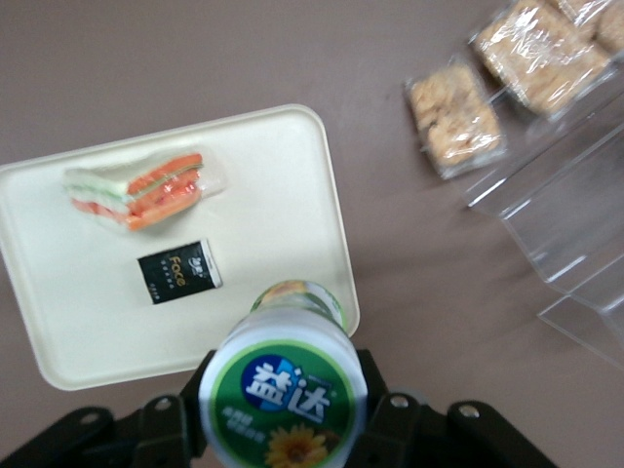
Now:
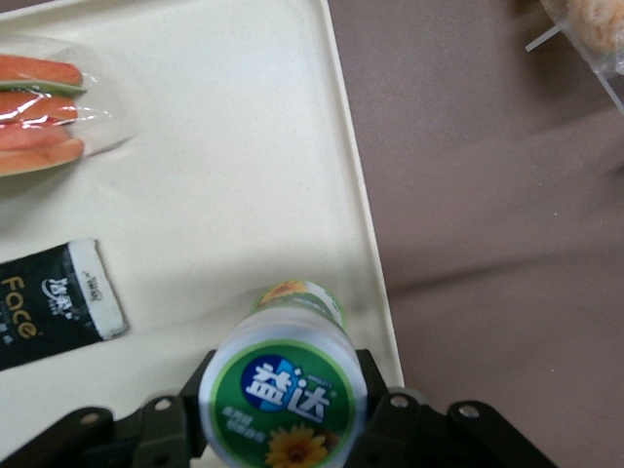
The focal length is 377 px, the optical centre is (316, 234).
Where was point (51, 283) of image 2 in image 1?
[192, 259]
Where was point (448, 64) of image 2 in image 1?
[382, 156]
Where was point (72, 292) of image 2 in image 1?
[202, 265]
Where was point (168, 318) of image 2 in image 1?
[242, 278]
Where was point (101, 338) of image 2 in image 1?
[214, 287]
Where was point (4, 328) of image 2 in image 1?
[170, 280]
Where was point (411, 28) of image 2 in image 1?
[365, 138]
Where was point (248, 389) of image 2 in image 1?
moved
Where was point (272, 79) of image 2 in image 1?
[297, 161]
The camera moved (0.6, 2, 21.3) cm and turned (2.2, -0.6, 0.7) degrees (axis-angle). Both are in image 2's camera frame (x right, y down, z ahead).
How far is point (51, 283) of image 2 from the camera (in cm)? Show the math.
Same point in image 1: (192, 259)
Lens distortion: small
With the camera's turn undone = (192, 259) rotated by (-2.2, 0.6, -0.7) degrees = (196, 275)
Disparity in x = 196 - 51 = 145 px
Pixels from centre = 196 - 316 = -120 px
Depth = (focal length * move right - pixels from centre * move ahead) / disparity = (377 * 0.6 - (-120) * 21.3) / 145 = (226.2 - (-2556)) / 145 = 2782.2 / 145 = 19.2 cm
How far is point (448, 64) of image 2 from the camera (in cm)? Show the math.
Same point in image 1: (382, 156)
Lens distortion: small
With the camera's turn undone = (382, 156) rotated by (-2.2, 0.6, -0.7) degrees = (385, 170)
Disparity in y = 170 - 64 = 106 px
Pixels from centre = 170 - 234 = -64 px
Depth = (focal length * move down - pixels from centre * move ahead) / disparity = (377 * 2 - (-64) * 21.3) / 106 = (754 - (-1363.2)) / 106 = 2117.2 / 106 = 20.0 cm
